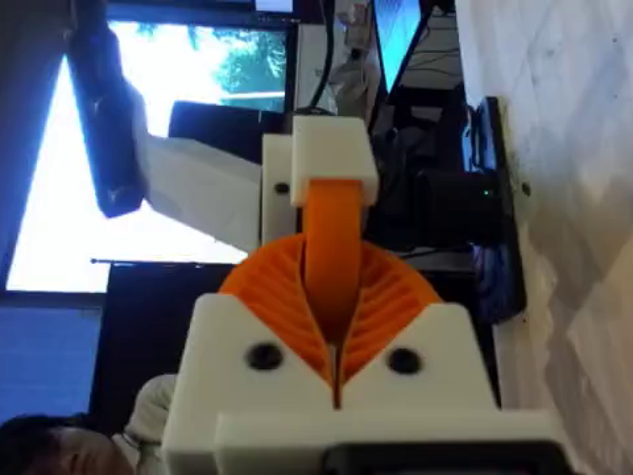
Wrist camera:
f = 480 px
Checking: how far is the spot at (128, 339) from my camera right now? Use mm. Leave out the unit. 1814
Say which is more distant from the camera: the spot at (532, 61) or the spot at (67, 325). spot at (67, 325)
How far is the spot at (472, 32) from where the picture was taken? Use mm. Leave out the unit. 505
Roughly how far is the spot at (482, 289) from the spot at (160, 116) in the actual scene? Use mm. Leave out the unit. 2555
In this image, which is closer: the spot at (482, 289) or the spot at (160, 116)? spot at (482, 289)
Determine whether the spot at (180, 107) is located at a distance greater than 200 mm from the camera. Yes.
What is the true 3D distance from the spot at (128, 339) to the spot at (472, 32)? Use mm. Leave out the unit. 1678
